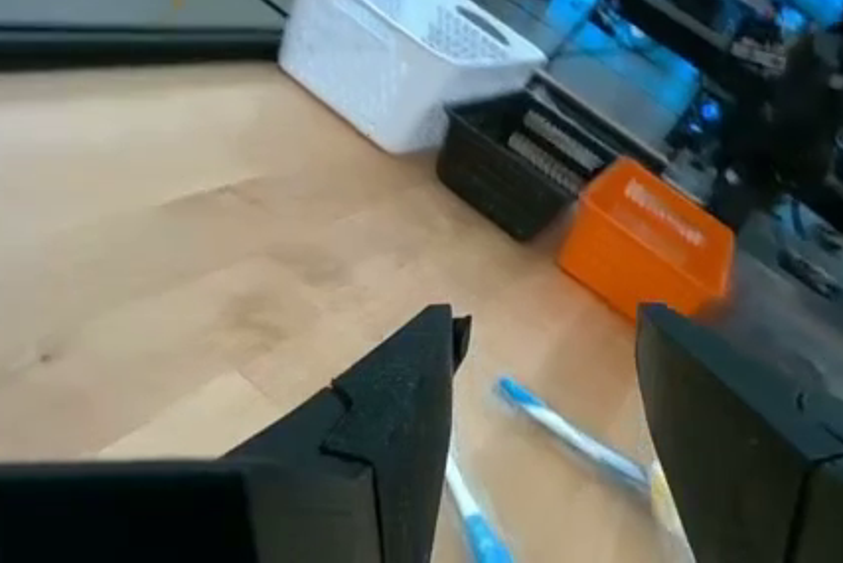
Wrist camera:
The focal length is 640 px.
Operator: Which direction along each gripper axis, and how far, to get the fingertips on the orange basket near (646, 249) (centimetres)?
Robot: right by 9 centimetres, down by 11 centimetres, forward by 28 centimetres
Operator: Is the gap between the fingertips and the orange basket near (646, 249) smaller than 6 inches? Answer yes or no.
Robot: no
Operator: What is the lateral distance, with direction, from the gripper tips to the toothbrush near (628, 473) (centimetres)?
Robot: right by 6 centimetres
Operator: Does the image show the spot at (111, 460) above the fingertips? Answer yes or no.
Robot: no
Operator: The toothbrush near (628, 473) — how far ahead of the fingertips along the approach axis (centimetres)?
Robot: approx. 15 centimetres
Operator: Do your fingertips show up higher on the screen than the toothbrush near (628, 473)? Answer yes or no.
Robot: yes
